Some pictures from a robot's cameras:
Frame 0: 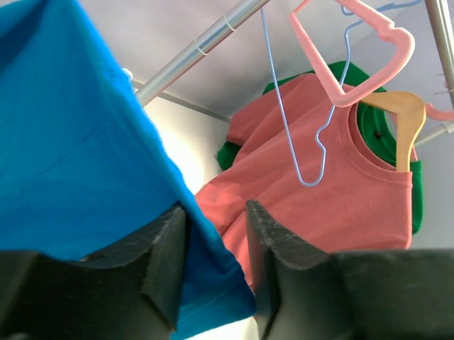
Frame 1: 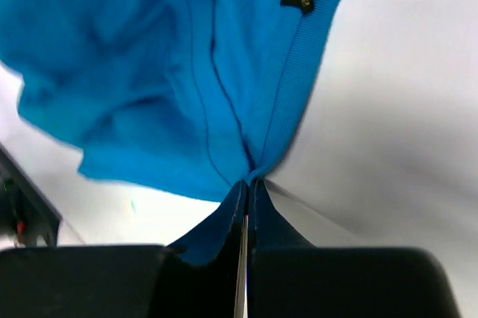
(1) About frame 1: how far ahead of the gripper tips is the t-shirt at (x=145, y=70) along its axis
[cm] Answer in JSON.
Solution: {"value_cm": 7.4}
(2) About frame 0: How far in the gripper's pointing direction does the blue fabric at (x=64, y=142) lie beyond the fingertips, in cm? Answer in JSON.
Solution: {"value_cm": 3.1}
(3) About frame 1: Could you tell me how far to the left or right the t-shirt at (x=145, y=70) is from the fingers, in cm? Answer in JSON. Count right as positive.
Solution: {"right_cm": -6.2}
